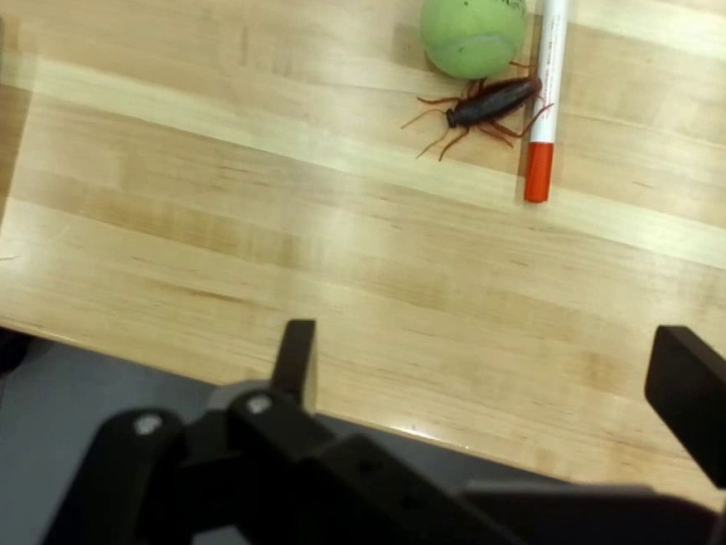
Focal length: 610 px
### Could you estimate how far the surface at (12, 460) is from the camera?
Roughly 157.2 cm.

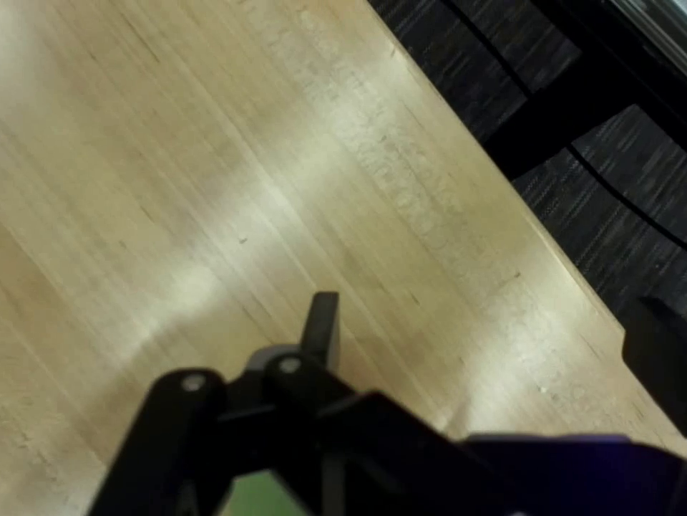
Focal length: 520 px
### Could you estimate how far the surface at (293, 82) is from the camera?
Roughly 23.3 cm.

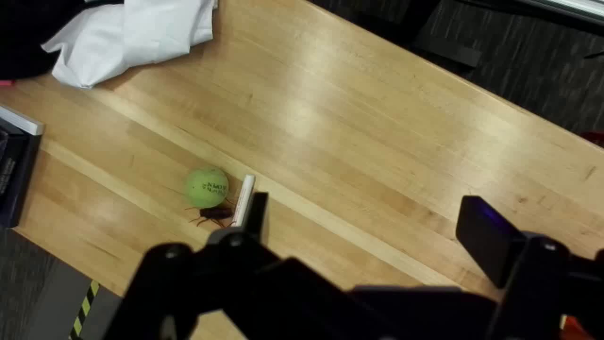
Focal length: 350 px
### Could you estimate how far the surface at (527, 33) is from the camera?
Roughly 131.4 cm.

